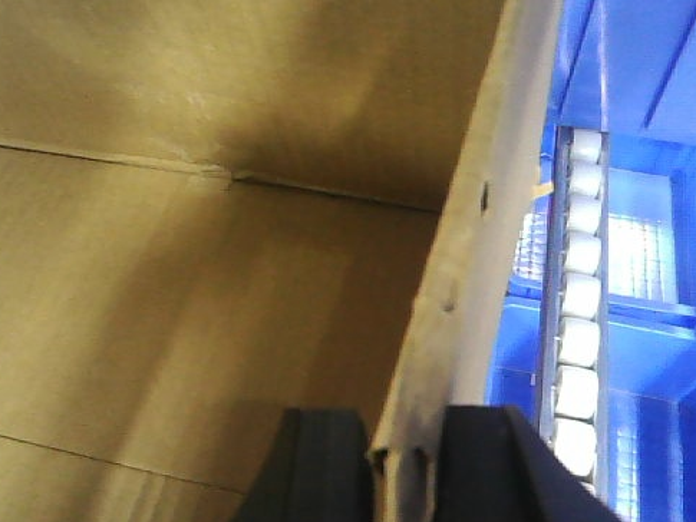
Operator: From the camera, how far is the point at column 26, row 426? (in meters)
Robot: 0.315 m
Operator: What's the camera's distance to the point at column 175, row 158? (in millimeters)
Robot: 374 mm
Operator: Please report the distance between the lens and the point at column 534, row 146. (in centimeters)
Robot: 22.6 cm
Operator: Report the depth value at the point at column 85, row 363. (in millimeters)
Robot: 326 mm
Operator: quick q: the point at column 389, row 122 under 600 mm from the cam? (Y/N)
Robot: Y
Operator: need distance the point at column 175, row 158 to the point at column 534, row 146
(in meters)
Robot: 0.211 m
